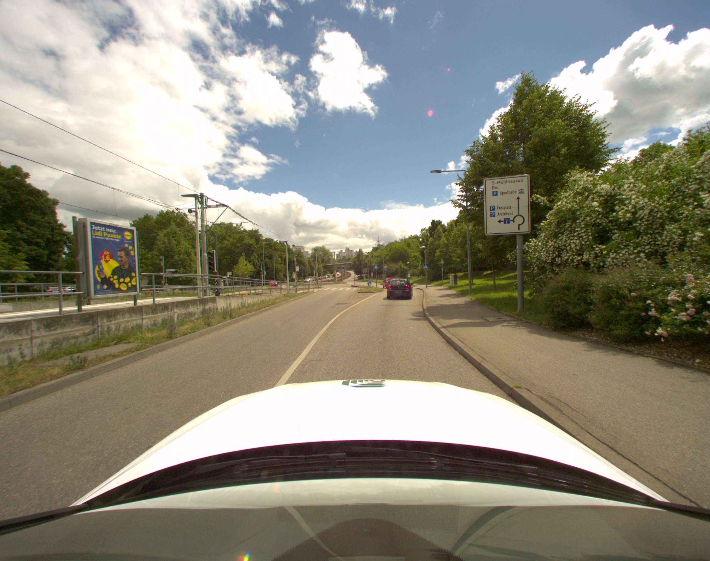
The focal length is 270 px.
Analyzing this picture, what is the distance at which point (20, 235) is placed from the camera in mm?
21995

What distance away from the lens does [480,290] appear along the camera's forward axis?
19.5m

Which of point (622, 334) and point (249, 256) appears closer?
point (622, 334)

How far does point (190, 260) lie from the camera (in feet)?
116

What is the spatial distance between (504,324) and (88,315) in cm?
1034

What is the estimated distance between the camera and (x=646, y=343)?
465 centimetres

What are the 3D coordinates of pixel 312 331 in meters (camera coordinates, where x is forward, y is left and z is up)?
(7.75, 1.38, -1.52)

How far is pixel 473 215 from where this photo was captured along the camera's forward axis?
1384cm

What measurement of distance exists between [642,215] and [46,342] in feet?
41.6

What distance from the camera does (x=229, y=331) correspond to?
811 cm

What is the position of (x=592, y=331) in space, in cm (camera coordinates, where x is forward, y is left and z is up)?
(560, -491, -110)

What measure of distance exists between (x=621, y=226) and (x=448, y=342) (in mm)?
5337

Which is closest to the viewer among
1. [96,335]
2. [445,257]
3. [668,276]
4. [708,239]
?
[668,276]

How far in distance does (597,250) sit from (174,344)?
1034 cm

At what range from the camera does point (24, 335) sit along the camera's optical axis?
4.92m

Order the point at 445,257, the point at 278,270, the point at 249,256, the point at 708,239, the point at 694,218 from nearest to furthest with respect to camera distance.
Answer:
the point at 708,239 < the point at 694,218 < the point at 445,257 < the point at 249,256 < the point at 278,270

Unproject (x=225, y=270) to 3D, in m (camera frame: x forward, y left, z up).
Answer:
(62.20, 31.58, 1.94)

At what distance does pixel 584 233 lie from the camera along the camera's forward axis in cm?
659

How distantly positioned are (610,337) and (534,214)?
275 inches

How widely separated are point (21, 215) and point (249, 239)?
4920 cm

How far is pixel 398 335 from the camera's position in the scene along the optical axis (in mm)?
7082

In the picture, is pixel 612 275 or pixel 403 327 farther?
pixel 403 327

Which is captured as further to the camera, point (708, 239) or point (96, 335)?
point (96, 335)
